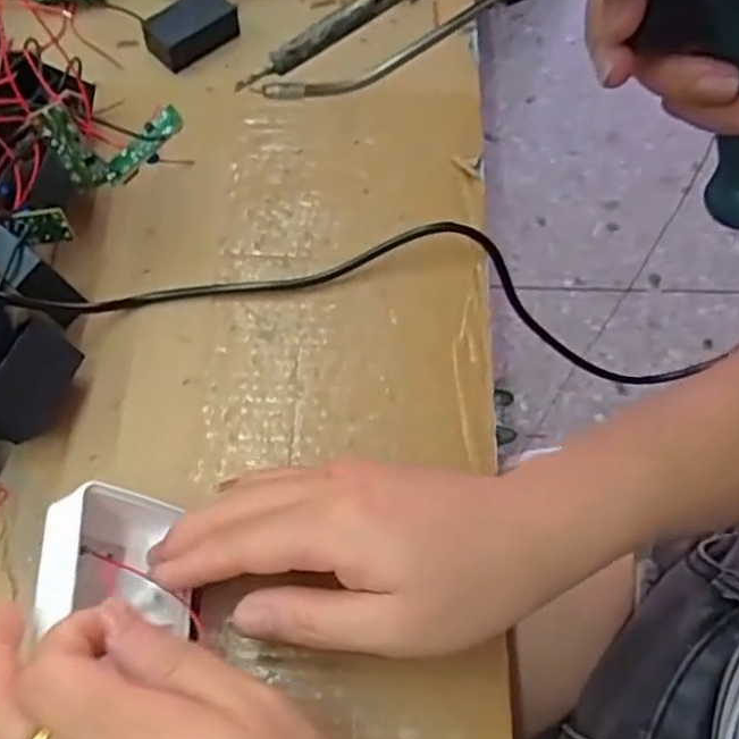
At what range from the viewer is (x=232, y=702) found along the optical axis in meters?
0.208

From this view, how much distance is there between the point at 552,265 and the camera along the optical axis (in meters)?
1.414

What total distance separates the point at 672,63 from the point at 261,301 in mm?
190

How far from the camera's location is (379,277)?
1.231ft

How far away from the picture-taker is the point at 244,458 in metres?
0.325

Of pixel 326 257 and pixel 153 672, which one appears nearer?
pixel 153 672

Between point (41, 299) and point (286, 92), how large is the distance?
0.499ft

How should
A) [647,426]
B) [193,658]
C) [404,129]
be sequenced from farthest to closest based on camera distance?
[404,129]
[647,426]
[193,658]

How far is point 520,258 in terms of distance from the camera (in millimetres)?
1409

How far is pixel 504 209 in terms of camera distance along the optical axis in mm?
1470

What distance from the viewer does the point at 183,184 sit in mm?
400

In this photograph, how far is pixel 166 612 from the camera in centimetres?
27.7

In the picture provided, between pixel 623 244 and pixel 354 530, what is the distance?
128.8 centimetres

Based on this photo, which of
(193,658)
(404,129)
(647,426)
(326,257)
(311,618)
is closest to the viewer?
(193,658)

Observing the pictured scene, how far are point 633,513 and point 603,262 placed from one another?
1.215m

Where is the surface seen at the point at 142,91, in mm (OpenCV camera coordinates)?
(-130, -154, 431)

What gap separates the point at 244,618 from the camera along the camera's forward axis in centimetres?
25.2

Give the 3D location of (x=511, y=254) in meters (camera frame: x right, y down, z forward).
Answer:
(0.246, -0.198, 1.417)

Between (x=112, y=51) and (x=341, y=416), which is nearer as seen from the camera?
(x=341, y=416)

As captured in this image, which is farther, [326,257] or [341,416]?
[326,257]

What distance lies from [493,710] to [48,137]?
0.303 m

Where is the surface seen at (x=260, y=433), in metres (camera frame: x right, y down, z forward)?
(-0.050, 0.030, 0.332)

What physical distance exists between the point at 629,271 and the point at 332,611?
1.263 meters
